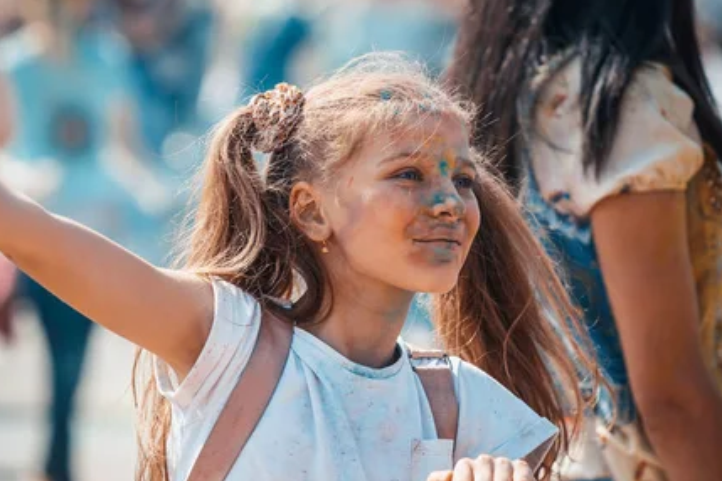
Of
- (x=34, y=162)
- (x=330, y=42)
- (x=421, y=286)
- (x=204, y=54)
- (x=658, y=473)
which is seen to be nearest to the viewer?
(x=421, y=286)

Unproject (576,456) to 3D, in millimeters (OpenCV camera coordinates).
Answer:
(371, 373, 5205)

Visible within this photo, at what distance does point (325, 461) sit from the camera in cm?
401

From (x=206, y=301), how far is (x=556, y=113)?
1.07 m

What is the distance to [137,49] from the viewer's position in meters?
20.0

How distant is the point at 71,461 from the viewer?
33.0 feet

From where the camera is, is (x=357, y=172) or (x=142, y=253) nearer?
(x=357, y=172)

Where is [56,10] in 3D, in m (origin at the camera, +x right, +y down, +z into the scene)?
(-1.14, -0.86, 11.24)

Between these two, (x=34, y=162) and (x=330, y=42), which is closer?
(x=34, y=162)

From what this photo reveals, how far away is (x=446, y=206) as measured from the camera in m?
4.17

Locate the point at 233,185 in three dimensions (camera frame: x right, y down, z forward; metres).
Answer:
(-0.19, -0.08, 4.42)

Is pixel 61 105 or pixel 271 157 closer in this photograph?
pixel 271 157

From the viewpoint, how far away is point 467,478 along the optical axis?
11.8ft

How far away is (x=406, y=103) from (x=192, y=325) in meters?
0.52

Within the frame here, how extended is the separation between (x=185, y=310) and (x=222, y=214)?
17.3 inches

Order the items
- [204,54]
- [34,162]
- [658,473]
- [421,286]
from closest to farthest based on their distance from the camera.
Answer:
[421,286], [658,473], [34,162], [204,54]

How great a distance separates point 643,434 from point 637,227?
0.39 m

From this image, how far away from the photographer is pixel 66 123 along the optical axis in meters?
11.2

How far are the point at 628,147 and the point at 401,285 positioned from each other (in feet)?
2.30

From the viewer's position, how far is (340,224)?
4.30 metres

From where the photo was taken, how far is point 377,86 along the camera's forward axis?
4.42m

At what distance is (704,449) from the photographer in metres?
4.69

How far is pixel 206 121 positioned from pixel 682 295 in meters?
13.5
